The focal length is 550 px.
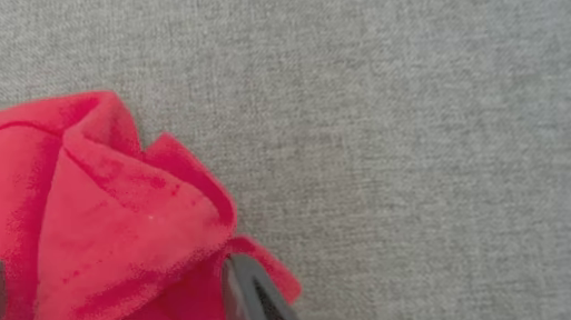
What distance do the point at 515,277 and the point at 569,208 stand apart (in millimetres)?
19

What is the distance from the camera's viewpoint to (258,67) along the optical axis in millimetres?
146

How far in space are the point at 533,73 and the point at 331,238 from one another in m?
0.06

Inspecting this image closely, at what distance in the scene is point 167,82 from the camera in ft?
0.47

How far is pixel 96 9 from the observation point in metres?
0.15

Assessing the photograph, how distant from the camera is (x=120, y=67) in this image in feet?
0.48

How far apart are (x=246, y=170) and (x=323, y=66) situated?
32mm

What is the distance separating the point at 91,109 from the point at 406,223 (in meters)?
0.08

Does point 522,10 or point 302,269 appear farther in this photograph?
point 522,10

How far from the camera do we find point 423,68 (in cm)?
14.6

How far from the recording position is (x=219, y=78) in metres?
0.14

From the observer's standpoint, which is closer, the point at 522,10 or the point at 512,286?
the point at 512,286

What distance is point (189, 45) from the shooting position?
14.8 centimetres

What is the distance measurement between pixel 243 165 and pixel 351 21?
0.04m

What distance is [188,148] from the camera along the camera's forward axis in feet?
0.45

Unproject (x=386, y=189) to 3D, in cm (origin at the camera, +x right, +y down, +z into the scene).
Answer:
(2.2, 0.7, 13.6)

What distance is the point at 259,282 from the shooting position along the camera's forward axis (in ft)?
0.32

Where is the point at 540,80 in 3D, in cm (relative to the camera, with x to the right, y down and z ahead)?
(5.6, -1.7, 14.6)

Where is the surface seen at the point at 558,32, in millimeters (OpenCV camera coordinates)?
(60, -28, 151)
